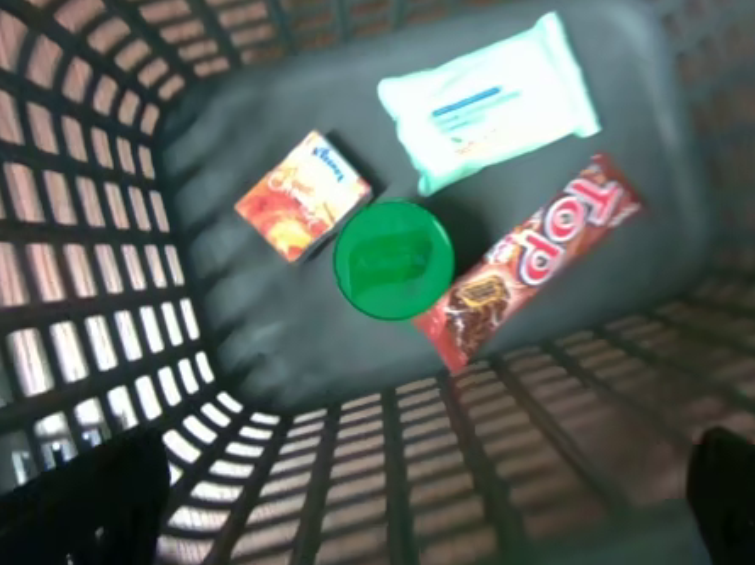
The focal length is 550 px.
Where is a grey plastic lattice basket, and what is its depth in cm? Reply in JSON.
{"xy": [99, 77], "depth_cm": 29.2}
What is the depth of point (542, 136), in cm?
37.1
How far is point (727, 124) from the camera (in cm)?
35.2
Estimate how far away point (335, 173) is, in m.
0.349
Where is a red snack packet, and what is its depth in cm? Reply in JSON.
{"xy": [596, 202], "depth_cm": 37.4}
